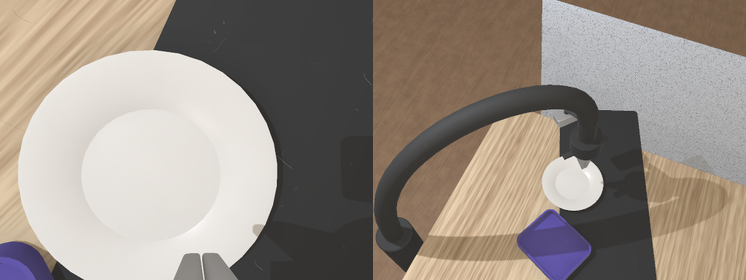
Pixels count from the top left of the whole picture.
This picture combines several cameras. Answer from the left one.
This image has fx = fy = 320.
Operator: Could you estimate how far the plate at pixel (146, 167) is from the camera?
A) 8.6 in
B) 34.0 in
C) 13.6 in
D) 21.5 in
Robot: A) 8.6 in
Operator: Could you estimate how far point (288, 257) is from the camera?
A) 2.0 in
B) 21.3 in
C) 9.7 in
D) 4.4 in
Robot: C) 9.7 in
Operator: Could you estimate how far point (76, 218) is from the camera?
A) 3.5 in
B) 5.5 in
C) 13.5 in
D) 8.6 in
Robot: D) 8.6 in
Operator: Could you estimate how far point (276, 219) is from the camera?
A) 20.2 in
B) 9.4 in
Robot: B) 9.4 in
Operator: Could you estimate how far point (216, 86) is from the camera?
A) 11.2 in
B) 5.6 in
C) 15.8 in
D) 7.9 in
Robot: D) 7.9 in
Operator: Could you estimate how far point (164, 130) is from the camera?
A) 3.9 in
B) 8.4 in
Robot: B) 8.4 in
